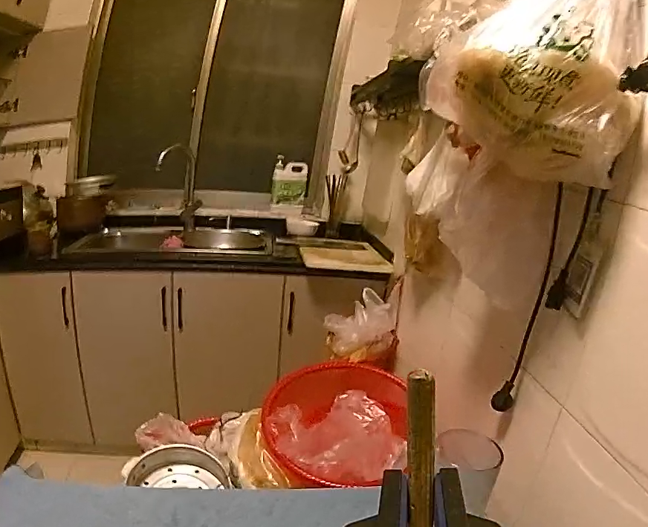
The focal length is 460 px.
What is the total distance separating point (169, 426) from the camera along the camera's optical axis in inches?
35.80

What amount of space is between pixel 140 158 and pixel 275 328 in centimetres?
106.9

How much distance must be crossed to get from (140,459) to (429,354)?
725 millimetres

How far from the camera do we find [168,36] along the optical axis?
180.0 centimetres

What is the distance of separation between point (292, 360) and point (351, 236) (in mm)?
585

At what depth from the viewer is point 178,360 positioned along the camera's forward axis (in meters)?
1.49

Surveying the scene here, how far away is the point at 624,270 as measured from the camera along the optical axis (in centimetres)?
47.4

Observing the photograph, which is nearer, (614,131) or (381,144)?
(614,131)

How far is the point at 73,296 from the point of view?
1.39 meters

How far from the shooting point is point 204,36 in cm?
182.2

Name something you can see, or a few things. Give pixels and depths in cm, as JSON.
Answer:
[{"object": "red basket", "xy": [336, 424], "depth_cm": 76.7}]

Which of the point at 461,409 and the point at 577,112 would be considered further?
the point at 461,409

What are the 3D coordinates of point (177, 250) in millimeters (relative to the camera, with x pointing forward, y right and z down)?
(1468, -488, -60)

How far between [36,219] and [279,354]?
3.522ft

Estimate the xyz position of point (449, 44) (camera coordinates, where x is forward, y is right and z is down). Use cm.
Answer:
(52.8, 14.4, -29.0)

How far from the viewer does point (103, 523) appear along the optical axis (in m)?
0.45

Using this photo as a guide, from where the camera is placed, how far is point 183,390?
1518mm

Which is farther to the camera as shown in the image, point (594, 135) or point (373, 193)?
point (373, 193)
